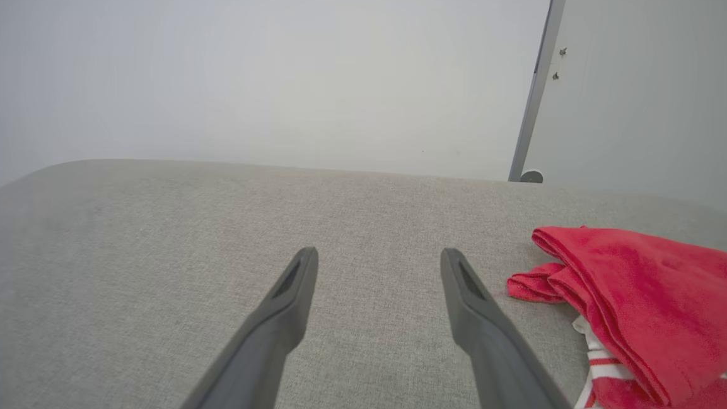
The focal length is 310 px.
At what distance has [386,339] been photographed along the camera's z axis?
8.46 inches

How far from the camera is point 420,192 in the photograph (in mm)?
369

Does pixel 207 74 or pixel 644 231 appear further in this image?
pixel 207 74

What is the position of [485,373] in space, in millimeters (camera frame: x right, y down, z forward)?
(28, 39, 71)

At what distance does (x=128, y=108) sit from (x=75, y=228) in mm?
481

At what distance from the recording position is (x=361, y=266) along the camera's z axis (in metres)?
0.268

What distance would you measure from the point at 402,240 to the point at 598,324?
15.8cm

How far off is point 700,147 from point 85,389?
91.4 cm

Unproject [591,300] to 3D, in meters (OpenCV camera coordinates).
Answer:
(0.146, 0.062, 0.193)

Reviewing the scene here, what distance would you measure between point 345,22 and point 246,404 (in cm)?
54.6

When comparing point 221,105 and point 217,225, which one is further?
point 221,105

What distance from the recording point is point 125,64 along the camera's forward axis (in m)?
0.640

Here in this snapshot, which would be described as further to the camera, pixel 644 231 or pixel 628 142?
pixel 628 142

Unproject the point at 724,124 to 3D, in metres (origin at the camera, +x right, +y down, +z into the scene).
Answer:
(0.651, -0.144, 0.506)

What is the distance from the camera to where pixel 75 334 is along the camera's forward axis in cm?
23.4

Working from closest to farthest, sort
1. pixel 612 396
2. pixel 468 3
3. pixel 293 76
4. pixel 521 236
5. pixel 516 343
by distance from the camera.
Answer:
pixel 516 343
pixel 612 396
pixel 521 236
pixel 468 3
pixel 293 76

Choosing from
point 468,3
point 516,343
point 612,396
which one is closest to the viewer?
point 516,343

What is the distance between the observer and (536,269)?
0.753 ft

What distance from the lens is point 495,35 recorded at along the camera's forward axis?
1.486 feet

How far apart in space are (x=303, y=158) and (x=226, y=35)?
260 mm

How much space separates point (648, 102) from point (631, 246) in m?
0.495

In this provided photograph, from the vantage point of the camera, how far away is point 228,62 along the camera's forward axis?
1.918ft

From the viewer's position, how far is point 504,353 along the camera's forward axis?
0.069m
